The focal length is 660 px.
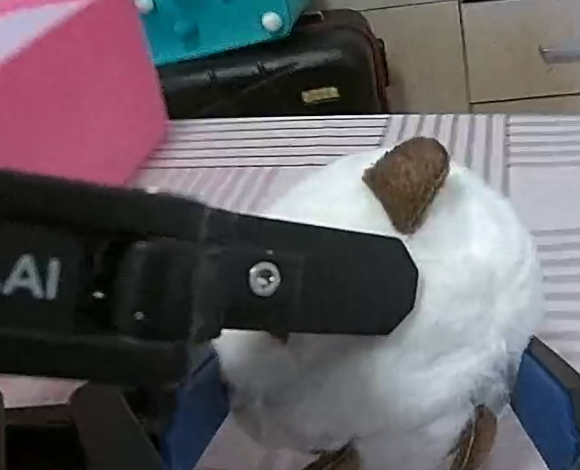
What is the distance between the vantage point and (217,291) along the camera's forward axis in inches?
3.40

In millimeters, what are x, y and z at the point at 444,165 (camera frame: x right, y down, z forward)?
(28, -13, 121)

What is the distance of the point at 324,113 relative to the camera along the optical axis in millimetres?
920

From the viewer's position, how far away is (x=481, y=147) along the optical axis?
13.77 inches

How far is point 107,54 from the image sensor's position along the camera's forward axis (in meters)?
0.362

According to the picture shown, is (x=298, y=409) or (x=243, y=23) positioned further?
(x=243, y=23)

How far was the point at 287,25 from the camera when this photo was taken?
2.898ft

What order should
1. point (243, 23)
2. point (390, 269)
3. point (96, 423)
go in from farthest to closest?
point (243, 23), point (390, 269), point (96, 423)

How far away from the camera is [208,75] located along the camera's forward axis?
920mm

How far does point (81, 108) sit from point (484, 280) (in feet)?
0.896

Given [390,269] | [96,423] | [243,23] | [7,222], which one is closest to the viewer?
[7,222]

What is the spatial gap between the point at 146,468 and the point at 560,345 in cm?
19.2

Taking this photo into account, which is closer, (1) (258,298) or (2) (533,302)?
(1) (258,298)

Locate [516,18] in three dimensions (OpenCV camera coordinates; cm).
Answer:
(36.8, -35.7, 101.0)

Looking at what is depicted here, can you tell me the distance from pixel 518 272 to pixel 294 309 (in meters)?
0.053

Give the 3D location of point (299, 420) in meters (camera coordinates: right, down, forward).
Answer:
(0.001, 0.035, 0.122)

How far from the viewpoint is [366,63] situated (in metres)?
0.898

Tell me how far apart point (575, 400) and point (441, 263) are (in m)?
0.036

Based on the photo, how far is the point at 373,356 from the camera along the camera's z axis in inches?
4.59

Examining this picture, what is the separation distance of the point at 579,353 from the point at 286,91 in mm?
736

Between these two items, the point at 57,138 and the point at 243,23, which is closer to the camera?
the point at 57,138

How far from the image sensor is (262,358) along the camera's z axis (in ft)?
0.398

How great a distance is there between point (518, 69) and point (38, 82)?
93.9 centimetres
